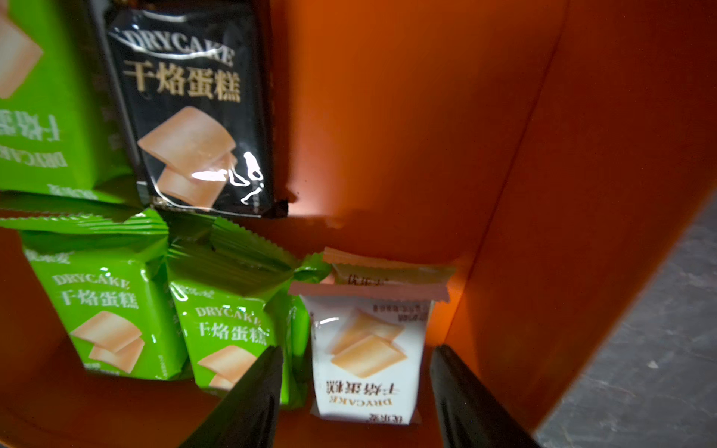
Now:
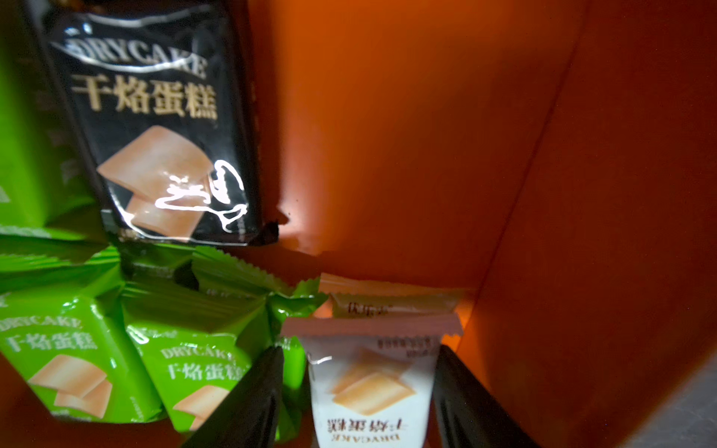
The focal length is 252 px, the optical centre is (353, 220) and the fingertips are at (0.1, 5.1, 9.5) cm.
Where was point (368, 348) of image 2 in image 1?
[364, 311]
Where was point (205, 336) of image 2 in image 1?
[237, 298]
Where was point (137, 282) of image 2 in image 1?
[179, 246]
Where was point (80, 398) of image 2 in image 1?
[113, 353]
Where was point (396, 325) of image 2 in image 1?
[390, 290]
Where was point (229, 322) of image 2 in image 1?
[259, 290]
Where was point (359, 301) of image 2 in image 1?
[358, 274]
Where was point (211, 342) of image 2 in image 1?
[242, 305]
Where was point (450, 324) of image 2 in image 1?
[438, 292]
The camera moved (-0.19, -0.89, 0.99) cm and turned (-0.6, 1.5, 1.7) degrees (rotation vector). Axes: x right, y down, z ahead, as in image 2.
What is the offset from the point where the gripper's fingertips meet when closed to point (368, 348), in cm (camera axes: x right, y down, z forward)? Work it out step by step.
In image 1: (364, 311)
Lens distortion: small
Without the rotation = (364, 311) rotated by (0.6, -1.5, -1.7) degrees = (360, 308)
Disparity in y = 308 - 348 = -40 px
Pixels from centre = 308 - 220 = 88 px
Depth = (focal length * move down - pixels from centre * move ahead) / disparity = (252 * (-0.89) - 88 * 0.99) / (-40) = (-224.28 - 87.12) / (-40) = -311.4 / (-40) = 7.8 cm
Right of the camera: about 0.4 cm
Down from the camera: about 3.7 cm
From the fingertips = (right, down, depth) - fingertips = (0.4, 3.7, 7.8) - (0.1, 5.1, 9.5) = (0.3, -1.4, -1.7) cm
Between the fingers? no
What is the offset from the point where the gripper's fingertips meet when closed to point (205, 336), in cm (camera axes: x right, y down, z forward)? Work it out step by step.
In image 1: (237, 298)
Lens distortion: small
Without the rotation = (237, 298) rotated by (0.6, -1.5, -1.7) degrees = (232, 300)
Disparity in y = 300 - 336 = -36 px
Pixels from centre = 300 - 220 = 80 px
Depth = (focal length * move down - pixels from centre * move ahead) / disparity = (252 * (-0.89) - 80 * 0.99) / (-36) = (-224.28 - 79.2) / (-36) = -303.48 / (-36) = 8.4 cm
Right of the camera: about -5.0 cm
Down from the camera: about 3.6 cm
From the fingertips = (right, down, depth) - fingertips = (-5.0, 3.6, 8.4) - (0.1, 5.1, 9.5) = (-5.1, -1.5, -1.1) cm
Between the fingers? no
